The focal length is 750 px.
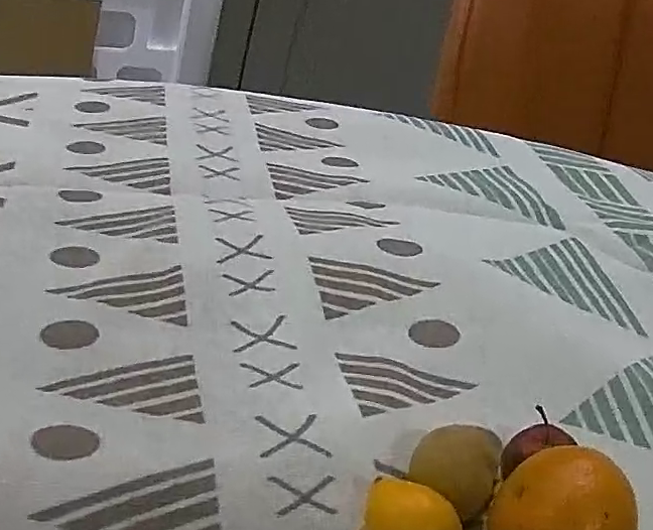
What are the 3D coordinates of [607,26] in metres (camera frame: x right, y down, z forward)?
(0.281, -0.255, 0.711)

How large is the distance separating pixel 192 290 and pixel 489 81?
442 mm

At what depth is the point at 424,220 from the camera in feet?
1.093

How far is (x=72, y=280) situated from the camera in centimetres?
25.1

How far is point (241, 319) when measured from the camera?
252mm

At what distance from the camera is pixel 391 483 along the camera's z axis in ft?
0.606

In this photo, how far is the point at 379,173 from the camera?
375 millimetres

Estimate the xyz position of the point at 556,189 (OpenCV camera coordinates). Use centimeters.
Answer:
(13.0, -4.5, 41.4)

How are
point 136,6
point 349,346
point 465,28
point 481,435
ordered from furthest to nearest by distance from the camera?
point 136,6, point 465,28, point 349,346, point 481,435

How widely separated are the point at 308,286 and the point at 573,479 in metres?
0.126

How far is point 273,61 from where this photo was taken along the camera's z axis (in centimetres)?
163.5

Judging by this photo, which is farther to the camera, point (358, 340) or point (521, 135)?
point (521, 135)

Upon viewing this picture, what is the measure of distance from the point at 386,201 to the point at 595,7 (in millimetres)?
483

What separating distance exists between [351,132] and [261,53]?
1.282 meters

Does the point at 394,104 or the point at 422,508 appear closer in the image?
the point at 422,508

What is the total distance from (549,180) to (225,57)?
130.8cm

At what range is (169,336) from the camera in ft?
0.778

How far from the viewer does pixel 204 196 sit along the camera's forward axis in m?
0.319

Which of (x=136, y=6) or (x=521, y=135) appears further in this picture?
(x=136, y=6)

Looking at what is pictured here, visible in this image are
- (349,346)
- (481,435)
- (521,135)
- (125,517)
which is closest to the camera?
(125,517)

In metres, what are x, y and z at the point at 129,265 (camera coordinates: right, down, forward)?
(-0.071, -0.001, 0.264)

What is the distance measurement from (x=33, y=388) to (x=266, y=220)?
13.0 centimetres

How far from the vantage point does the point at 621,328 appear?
0.990ft
